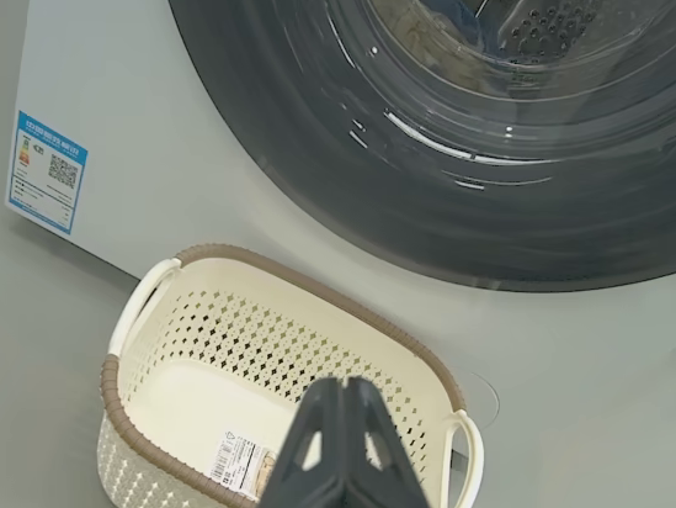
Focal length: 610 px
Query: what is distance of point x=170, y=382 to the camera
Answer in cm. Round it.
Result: 56 cm.
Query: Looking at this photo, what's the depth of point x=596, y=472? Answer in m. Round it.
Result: 0.77 m.
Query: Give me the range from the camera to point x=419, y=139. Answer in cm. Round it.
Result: 44 cm.
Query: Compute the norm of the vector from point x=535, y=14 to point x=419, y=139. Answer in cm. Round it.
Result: 11 cm.
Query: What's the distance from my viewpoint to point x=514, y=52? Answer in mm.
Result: 438 mm.
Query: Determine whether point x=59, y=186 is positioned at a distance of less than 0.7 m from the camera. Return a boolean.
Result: True
